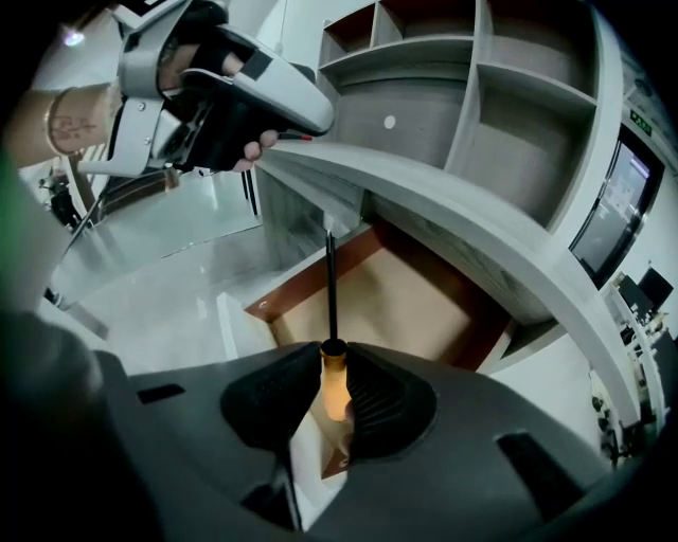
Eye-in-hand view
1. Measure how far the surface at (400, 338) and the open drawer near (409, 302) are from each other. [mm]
About 46 mm.
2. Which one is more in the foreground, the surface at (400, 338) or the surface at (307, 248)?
The surface at (400, 338), it seems.
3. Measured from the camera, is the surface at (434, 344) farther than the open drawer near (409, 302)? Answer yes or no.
No
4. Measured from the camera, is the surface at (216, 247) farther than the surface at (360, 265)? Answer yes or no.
Yes
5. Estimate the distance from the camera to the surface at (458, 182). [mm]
I'd estimate 187 mm.
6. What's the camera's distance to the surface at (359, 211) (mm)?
181 mm, roughly.
